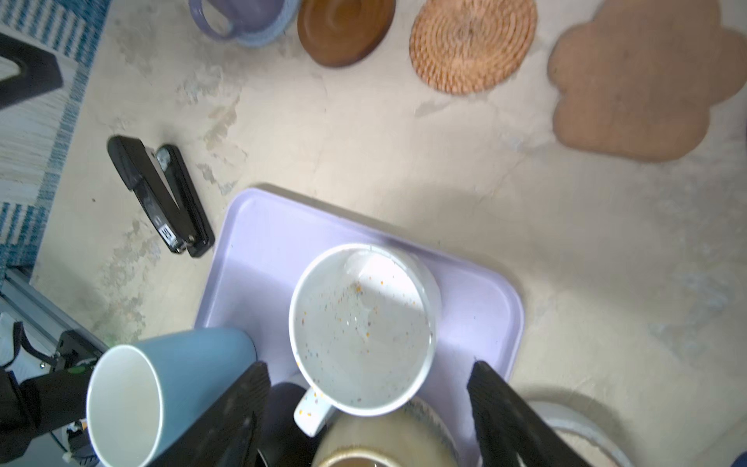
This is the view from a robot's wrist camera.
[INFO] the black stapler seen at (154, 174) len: 0.150 metres
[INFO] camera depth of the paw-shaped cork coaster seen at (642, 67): 0.194 metres
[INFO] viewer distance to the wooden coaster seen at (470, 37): 0.237 metres
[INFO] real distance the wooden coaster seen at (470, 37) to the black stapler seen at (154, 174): 0.362 metres
